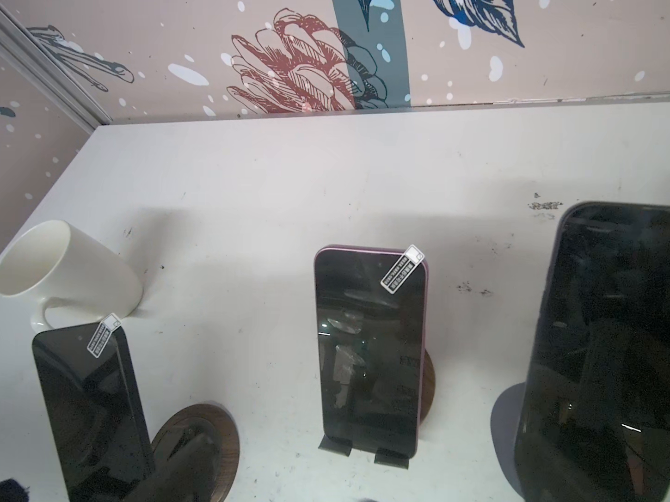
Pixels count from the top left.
1. What's the lateral misalignment of the white mug relative to the jaws? Answer in a sentence.
Taken left-right from the claw, the white mug is located 0.287 m to the left.
2. gripper pushed 0.4 m where it points... still short of the white mug?
nope
3. Quick one: fingertip distance to the black phone seen at (652, 270)? Answer in a sentence.
The Euclidean distance from the gripper fingertips to the black phone seen at (652, 270) is 0.139 m.
4. Estimate the left/right move needed to align the gripper with the purple-rimmed phone seen at (368, 320). Answer in a sentence.
The arm's lateral step to align the jaws with the purple-rimmed phone seen at (368, 320) is 0.002 m to the right.
